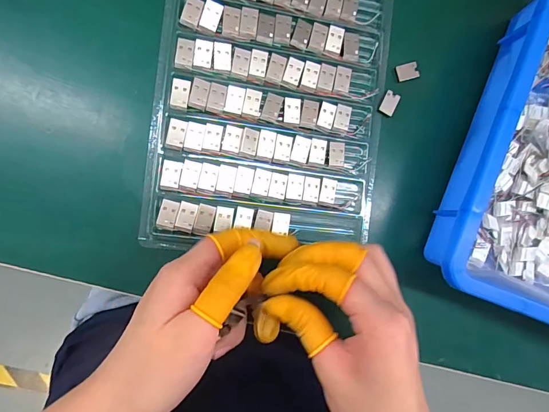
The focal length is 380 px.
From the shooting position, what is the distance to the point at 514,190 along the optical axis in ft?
0.978

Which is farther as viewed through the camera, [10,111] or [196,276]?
[10,111]

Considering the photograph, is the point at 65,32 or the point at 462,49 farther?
the point at 462,49

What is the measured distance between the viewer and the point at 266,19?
10.70 inches

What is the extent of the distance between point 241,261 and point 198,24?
6.67 inches

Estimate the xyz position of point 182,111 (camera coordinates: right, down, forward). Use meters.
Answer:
(-0.063, -0.066, 0.266)

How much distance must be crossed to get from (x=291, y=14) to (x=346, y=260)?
18.2 cm

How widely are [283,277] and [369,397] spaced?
7.8 centimetres

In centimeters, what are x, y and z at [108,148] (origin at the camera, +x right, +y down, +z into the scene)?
(-11.4, -4.0, 26.7)

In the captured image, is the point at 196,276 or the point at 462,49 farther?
the point at 462,49

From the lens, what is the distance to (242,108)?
10.69 inches

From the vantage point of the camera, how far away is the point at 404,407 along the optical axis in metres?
0.195

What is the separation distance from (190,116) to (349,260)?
146mm

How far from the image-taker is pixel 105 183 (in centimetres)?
26.6

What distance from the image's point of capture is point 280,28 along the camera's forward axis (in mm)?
274

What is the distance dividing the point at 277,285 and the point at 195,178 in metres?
0.097

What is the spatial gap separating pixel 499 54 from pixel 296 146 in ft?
0.609

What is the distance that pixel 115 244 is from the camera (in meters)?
0.267

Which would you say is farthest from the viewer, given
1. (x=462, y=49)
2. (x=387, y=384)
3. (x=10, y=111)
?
(x=462, y=49)

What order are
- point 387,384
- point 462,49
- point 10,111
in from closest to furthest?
point 387,384, point 10,111, point 462,49

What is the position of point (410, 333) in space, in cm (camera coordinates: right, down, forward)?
(7.2, 6.7, 19.7)

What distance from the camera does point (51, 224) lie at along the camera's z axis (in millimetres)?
262

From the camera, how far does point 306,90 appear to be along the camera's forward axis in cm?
27.9
